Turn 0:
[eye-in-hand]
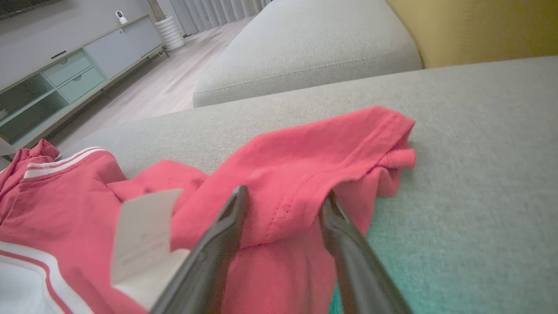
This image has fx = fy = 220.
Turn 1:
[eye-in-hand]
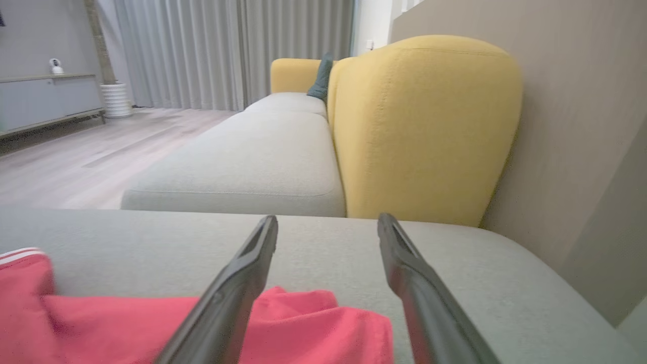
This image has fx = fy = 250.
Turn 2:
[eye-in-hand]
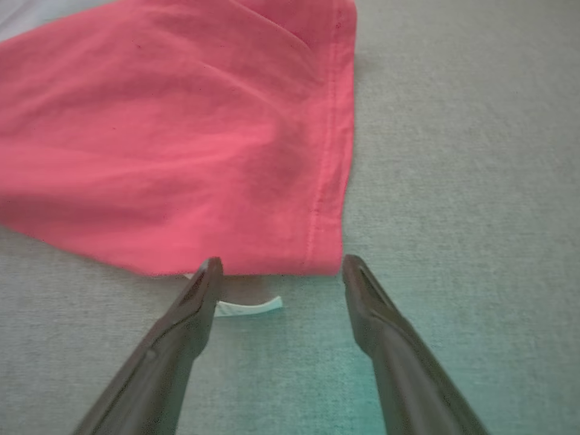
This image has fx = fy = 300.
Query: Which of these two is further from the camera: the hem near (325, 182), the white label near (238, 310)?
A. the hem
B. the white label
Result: A
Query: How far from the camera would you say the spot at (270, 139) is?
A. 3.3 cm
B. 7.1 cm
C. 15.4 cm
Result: C
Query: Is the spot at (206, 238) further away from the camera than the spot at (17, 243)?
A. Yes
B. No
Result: B
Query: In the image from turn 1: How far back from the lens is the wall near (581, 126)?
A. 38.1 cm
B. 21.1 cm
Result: A
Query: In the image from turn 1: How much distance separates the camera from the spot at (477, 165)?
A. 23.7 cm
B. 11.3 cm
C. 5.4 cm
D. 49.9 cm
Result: D
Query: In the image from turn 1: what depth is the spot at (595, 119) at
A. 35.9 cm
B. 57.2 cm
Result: A
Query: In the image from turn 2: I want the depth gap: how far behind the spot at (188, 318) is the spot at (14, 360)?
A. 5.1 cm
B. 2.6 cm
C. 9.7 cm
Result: A
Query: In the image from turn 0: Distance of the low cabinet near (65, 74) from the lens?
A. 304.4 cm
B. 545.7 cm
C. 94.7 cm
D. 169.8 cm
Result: D
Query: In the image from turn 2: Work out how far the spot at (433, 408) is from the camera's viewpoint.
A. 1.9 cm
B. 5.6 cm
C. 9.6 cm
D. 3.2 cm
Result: B
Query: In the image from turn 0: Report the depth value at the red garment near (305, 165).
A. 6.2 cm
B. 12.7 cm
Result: B
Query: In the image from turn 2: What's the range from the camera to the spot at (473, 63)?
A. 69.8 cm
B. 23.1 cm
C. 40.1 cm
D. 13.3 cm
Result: B
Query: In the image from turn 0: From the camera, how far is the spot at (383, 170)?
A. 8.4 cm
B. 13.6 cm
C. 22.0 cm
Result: B
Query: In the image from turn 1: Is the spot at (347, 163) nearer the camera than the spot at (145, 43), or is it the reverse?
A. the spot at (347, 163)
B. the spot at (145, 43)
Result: A
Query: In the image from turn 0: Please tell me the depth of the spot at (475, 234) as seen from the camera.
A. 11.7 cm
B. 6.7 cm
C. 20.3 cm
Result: A
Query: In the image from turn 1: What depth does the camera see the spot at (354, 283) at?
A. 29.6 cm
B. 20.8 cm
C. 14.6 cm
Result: A
